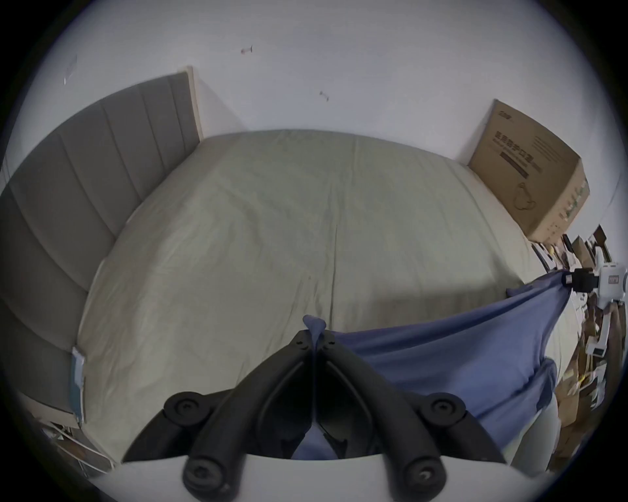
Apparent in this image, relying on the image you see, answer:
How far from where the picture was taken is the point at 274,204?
1.255 feet

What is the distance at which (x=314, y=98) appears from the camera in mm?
626

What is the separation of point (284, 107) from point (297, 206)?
61.5cm

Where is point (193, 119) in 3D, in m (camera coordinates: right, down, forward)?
(-0.537, -0.590, 0.574)

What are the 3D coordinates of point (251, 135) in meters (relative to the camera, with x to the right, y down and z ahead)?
(-0.271, -0.500, 0.668)

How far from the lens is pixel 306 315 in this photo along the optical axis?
238 mm

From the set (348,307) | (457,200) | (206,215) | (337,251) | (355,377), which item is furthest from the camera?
(457,200)

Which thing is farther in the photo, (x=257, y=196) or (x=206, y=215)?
(x=257, y=196)

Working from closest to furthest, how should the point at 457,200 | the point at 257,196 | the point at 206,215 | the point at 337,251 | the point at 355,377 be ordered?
the point at 355,377 → the point at 337,251 → the point at 206,215 → the point at 257,196 → the point at 457,200

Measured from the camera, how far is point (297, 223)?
350 millimetres

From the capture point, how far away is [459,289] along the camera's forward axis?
0.935ft

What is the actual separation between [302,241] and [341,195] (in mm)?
167

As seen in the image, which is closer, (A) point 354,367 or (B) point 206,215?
(A) point 354,367

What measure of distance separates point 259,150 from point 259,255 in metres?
0.446

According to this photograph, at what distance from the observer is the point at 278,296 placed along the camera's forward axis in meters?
0.261

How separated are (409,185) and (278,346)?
0.535 metres

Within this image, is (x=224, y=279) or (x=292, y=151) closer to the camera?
(x=224, y=279)

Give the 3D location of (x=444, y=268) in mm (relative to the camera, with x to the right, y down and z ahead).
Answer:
(260, 33, 313)

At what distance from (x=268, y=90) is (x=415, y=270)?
86.5 cm

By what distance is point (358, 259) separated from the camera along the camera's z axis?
31.1 cm

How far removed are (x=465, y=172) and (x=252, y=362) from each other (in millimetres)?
1139

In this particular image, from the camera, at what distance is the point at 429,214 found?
0.411 m

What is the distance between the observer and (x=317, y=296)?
0.265 meters
